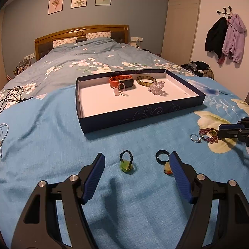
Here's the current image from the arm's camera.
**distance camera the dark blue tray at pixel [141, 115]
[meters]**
Estimated at 0.208 meters.

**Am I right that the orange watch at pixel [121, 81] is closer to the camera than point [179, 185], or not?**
no

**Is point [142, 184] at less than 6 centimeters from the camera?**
no

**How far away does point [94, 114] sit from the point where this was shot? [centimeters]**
Approximately 22.5 centimeters.

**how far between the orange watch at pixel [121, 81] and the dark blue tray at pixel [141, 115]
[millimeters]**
124 millimeters or so.

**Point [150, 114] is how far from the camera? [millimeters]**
Maybe 214 millimeters.

